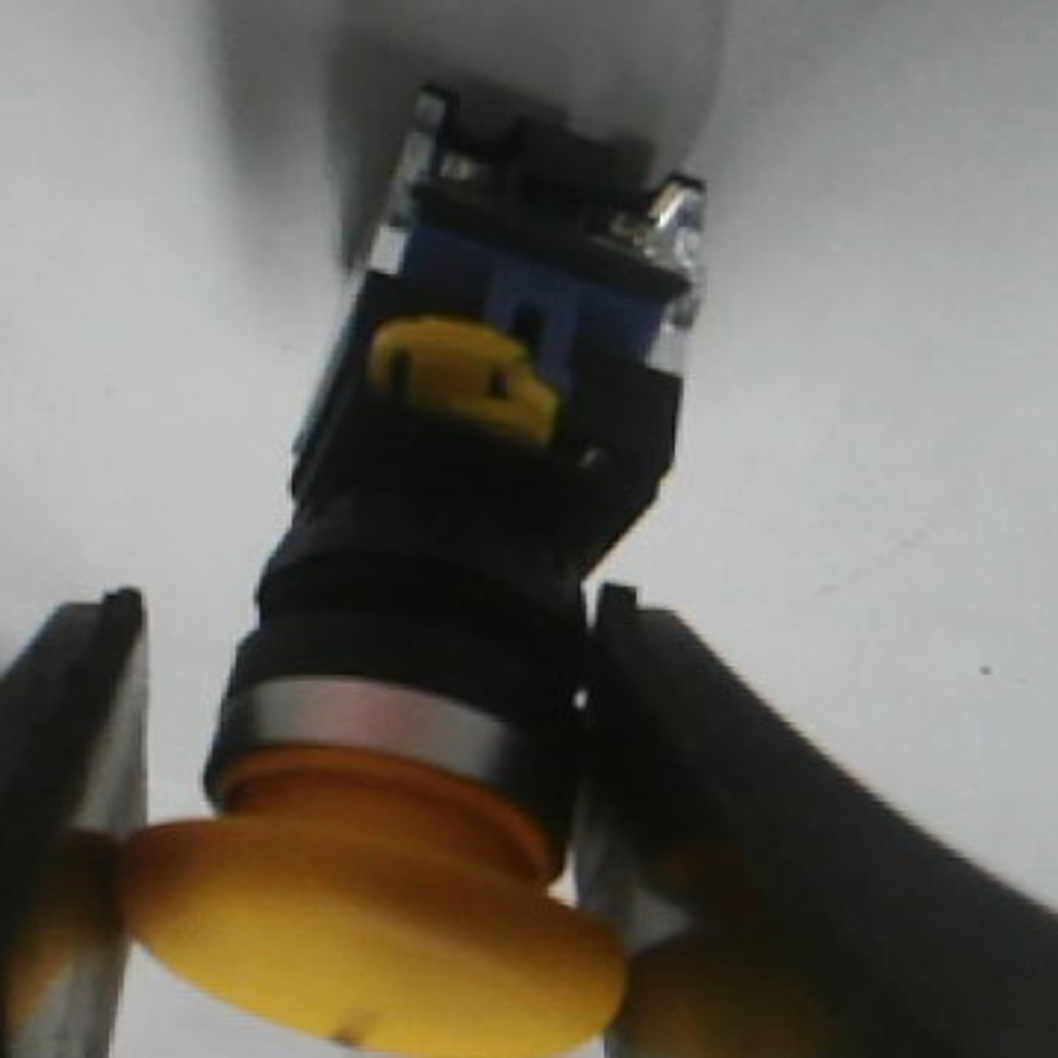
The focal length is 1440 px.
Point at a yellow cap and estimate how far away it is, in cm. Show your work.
Position in the image: (369, 909)
Edge pixels: (153, 829), (622, 985)
Span in the image = √((622 − 153)² + (985 − 829)²) = 494 px
Actual span ≈ 3.4 cm
Distance = focal length × actual span / span in the image = 1440 × 3.4 / 494 = 9.9 cm
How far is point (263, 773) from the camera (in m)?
0.11
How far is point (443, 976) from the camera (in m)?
0.10
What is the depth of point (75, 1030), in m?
0.10
